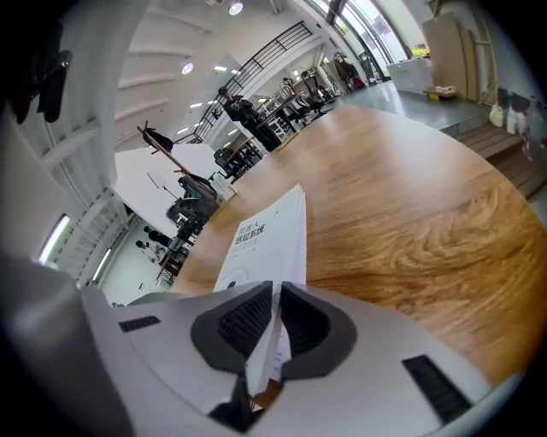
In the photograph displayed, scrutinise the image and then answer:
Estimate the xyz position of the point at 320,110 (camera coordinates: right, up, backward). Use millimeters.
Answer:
(953, 2390, -2268)

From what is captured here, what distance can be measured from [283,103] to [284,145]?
42.04 inches

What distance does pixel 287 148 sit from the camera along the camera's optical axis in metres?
0.580

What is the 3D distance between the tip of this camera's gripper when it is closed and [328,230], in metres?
0.089

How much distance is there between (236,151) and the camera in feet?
10.686

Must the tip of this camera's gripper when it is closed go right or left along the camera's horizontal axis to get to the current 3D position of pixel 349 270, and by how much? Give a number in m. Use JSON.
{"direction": "right", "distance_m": 0.073}

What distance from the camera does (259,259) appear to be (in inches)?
6.89

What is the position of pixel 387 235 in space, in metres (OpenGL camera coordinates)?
(0.101, -0.016, -0.096)

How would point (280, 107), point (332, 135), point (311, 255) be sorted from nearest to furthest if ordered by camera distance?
1. point (311, 255)
2. point (332, 135)
3. point (280, 107)

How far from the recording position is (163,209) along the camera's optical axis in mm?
2451

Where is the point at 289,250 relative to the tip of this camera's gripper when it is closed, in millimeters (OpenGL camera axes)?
(22, 14, -46)

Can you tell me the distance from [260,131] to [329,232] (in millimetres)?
2034

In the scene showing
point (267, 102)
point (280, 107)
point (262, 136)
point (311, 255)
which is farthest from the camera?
point (267, 102)

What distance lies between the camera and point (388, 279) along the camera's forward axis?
7.6 cm

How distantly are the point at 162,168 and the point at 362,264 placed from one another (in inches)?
168.73

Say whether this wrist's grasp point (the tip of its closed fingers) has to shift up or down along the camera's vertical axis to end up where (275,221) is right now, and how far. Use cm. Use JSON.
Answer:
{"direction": "up", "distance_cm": 4.8}

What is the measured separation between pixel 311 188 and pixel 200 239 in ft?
2.087

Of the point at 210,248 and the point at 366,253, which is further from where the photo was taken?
the point at 210,248

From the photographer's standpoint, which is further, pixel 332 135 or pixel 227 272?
pixel 332 135

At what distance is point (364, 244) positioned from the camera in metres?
0.108

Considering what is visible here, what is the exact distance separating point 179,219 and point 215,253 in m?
2.025

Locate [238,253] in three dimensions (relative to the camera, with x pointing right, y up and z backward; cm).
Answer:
(-7.0, -6.4, -22.8)

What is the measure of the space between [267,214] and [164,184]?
3.063 meters

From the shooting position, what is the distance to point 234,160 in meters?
3.451

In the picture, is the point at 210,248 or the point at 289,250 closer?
the point at 289,250

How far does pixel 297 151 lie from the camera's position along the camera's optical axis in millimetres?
441

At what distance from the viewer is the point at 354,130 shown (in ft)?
0.867
